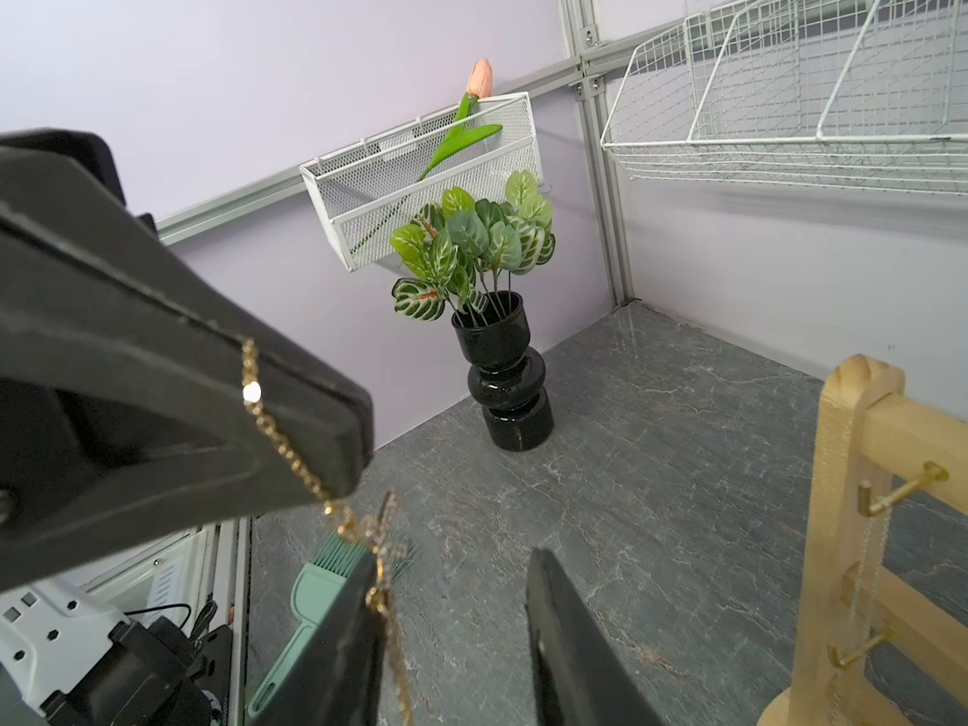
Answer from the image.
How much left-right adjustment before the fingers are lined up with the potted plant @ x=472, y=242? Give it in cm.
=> 1.9 cm to the right
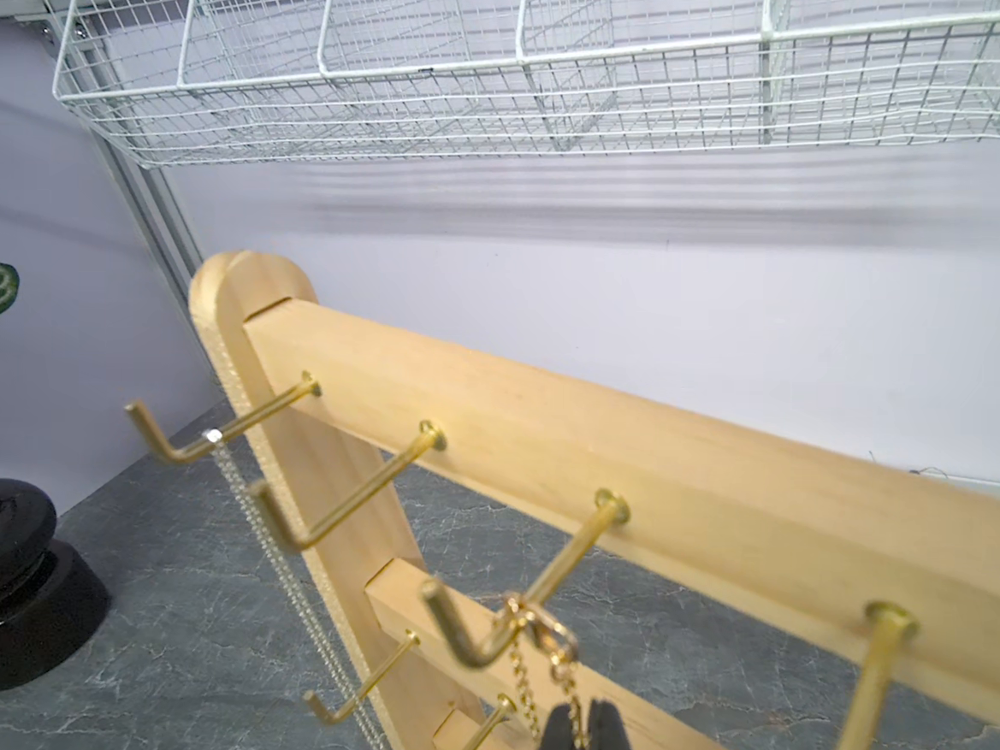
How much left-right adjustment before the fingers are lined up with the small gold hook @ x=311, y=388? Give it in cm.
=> 5.9 cm to the left
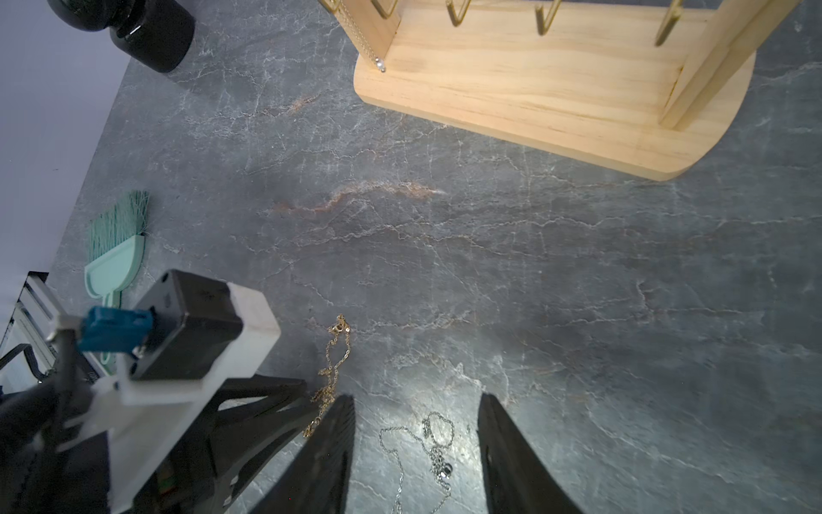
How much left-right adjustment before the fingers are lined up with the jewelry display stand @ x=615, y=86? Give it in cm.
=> 11.8 cm to the right
